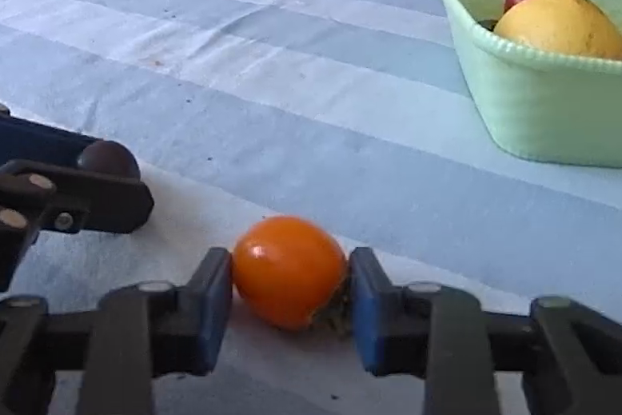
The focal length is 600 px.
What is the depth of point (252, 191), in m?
0.212
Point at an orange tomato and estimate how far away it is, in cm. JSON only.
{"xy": [289, 269], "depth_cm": 13.3}
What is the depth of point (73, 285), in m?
0.169
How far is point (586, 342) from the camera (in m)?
0.079
